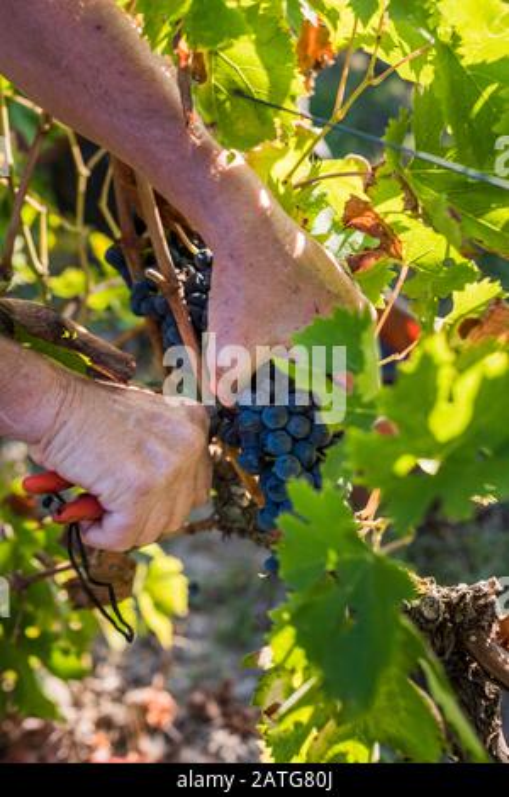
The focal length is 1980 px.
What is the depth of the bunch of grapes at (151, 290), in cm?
118.5
